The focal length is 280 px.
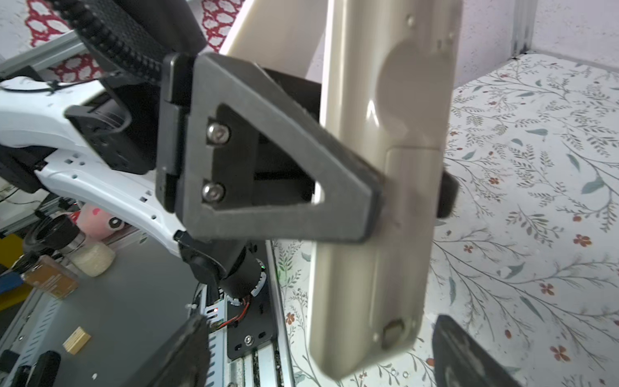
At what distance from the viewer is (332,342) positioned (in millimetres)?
95

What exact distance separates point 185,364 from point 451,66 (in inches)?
4.60

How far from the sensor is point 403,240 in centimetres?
8.8

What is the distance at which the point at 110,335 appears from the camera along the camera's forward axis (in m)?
0.500

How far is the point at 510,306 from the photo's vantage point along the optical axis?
0.308 meters

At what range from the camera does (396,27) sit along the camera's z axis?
7.4 cm

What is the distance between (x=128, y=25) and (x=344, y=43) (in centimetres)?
13.3

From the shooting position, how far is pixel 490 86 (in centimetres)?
58.0

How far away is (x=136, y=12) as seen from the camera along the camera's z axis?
0.147 metres

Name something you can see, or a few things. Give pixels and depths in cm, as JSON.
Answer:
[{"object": "cover panel", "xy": [407, 259], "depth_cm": 9.1}]

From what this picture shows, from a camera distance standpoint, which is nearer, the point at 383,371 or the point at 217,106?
the point at 217,106

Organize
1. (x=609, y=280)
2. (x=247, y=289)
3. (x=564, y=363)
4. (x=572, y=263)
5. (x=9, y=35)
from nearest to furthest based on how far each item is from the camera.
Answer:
1. (x=564, y=363)
2. (x=609, y=280)
3. (x=572, y=263)
4. (x=247, y=289)
5. (x=9, y=35)

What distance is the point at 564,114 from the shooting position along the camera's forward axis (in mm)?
455

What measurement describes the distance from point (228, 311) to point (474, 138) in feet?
1.661

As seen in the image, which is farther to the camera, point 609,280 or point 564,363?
point 609,280

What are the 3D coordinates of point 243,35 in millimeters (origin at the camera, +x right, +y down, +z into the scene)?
(-30, -67, 122)

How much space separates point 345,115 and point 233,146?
1.82 inches

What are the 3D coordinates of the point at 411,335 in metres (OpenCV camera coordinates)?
(0.037, 0.048, 0.102)
